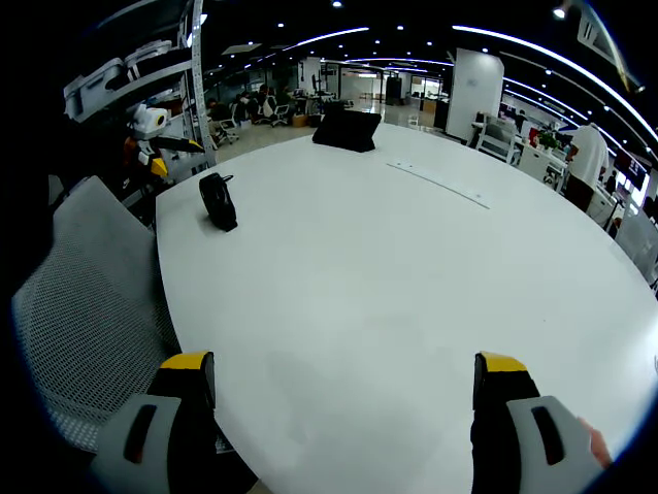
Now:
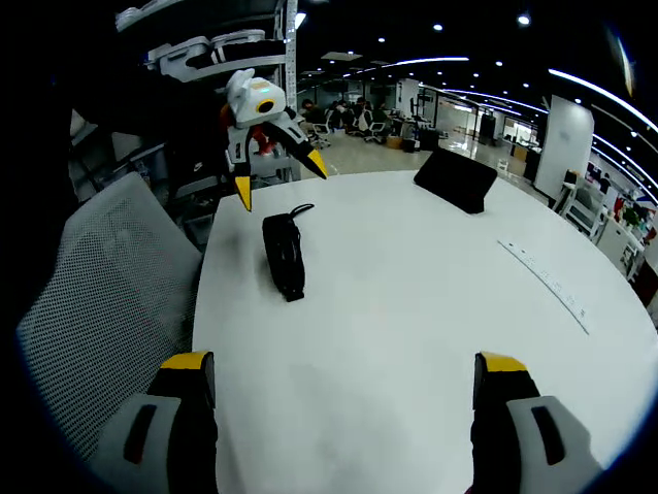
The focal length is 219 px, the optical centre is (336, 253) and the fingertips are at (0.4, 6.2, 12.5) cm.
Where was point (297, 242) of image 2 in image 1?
[226, 189]
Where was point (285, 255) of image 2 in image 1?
[218, 195]
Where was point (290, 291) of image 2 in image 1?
[227, 225]
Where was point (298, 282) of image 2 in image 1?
[231, 216]
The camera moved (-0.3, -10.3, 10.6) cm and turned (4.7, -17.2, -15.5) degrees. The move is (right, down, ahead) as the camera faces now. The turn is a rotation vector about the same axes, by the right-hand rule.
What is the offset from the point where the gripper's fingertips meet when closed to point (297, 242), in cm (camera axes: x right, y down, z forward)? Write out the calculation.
In image 1: (226, 189)
Lens distortion: too large to triangulate
Estimated depth: about 27.7 cm
Right of the camera = (x - centre x) * depth / focal length = (297 - 336) * 27.7 / 219 = -4.9 cm
Down from the camera = (y - centre y) * depth / focal length = (242 - 253) * 27.7 / 219 = -1.4 cm
Offset = (right, down, depth) - fingertips = (-4.9, -1.4, 27.7) - (0.4, 6.2, 12.5) = (-5.3, -7.6, 15.2) cm
Is that point where the fingertips would close? no
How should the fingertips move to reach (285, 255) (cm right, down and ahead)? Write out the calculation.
In image 1: (218, 195)
Lens distortion: too large to triangulate
Estimated depth: about 26.9 cm
Right of the camera: about -6.5 cm
Down from the camera: about 0.2 cm
Offset = (right, down, depth) - fingertips = (-6.5, 0.2, 26.9) - (0.4, 6.2, 12.5) = (-6.9, -6.0, 14.4) cm
Is that point where the fingertips would close? no
